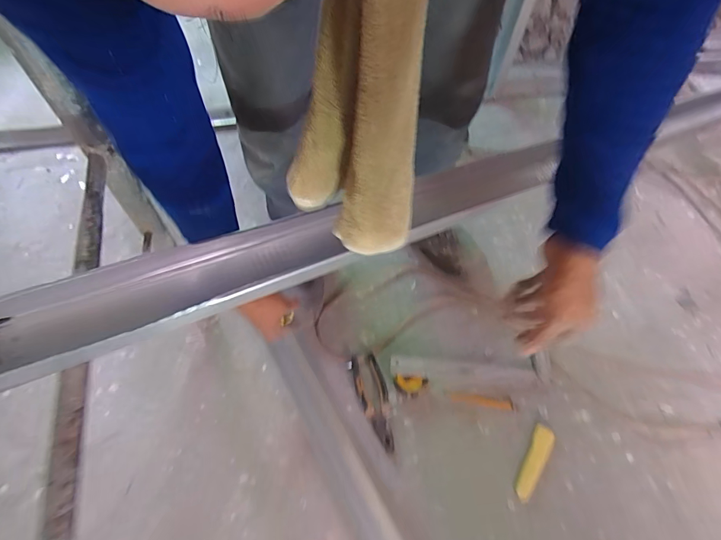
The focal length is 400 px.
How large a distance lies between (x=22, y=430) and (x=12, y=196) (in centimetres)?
72.3

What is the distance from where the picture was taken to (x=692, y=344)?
2.868 ft

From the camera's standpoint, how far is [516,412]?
2.633 ft

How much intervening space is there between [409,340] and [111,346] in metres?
0.619

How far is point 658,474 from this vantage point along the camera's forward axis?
2.430 ft

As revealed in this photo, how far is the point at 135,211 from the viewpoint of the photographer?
24.68 inches

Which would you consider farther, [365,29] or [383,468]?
[383,468]

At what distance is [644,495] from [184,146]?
95.2 centimetres

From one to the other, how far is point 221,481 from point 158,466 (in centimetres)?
11.8

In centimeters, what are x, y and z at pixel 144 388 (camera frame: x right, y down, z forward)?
(-43.7, 24.0, 80.4)

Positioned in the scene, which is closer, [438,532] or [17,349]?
[17,349]

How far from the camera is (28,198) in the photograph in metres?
1.130

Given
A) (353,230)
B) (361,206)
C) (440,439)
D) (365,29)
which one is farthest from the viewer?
(440,439)

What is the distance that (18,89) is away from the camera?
1.591 meters

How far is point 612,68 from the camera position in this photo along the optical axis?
34.2 centimetres

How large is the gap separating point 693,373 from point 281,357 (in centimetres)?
85.7

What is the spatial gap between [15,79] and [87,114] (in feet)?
5.365

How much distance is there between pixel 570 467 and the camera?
753 millimetres

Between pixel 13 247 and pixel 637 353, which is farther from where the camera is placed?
pixel 13 247

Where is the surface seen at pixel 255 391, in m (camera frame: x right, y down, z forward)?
(-0.216, 0.251, 0.818)

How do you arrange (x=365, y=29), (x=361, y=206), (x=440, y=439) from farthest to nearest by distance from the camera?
1. (x=440, y=439)
2. (x=361, y=206)
3. (x=365, y=29)

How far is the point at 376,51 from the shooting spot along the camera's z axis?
16.7 cm

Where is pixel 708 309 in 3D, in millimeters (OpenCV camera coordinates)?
(797, 90, 909)
